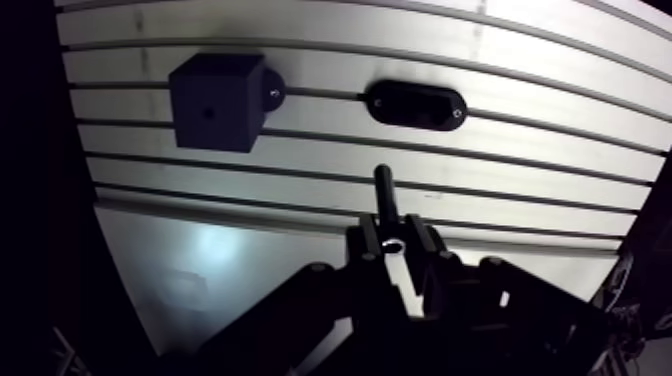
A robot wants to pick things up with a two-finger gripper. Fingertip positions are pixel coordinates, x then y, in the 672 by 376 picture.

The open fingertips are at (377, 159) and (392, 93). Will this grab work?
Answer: No

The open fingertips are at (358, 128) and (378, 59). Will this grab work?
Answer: No

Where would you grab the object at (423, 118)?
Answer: [[417, 130], [427, 77]]

